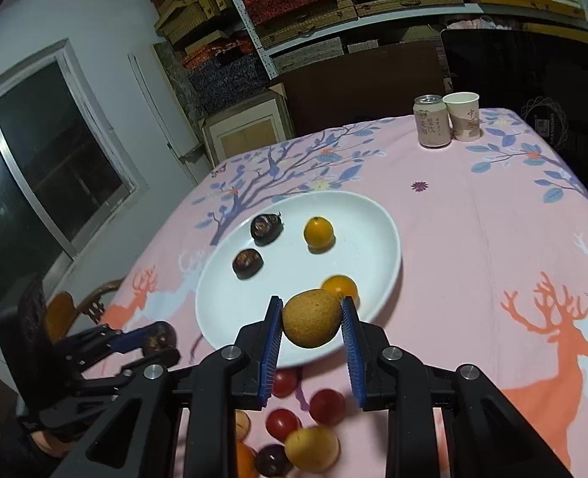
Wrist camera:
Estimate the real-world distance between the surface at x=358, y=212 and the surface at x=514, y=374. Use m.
Around 0.261 m.
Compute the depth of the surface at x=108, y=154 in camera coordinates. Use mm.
Close to 1181 mm.
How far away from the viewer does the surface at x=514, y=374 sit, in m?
0.133 m, roughly.
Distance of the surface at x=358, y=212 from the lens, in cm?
Roughly 32.8 cm from the viewpoint.
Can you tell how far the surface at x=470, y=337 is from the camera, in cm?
About 17.9 cm.
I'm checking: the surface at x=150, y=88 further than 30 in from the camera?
yes
